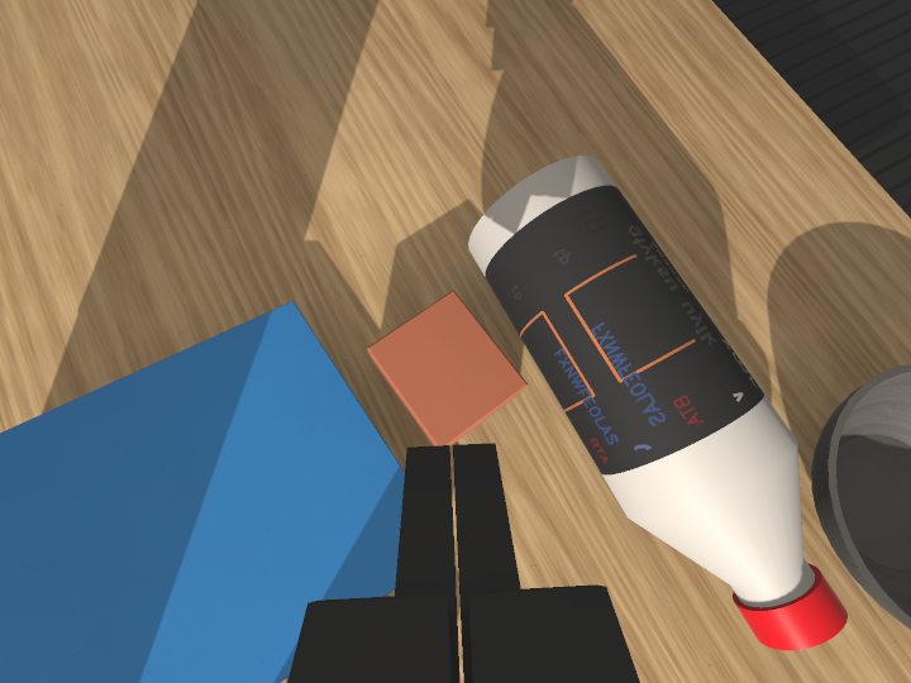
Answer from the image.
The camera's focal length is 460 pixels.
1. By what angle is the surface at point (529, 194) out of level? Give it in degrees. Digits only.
23
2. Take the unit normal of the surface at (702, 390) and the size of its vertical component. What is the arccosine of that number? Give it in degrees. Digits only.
1
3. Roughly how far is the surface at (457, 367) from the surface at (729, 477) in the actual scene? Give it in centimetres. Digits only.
9.9
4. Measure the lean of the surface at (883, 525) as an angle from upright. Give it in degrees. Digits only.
90
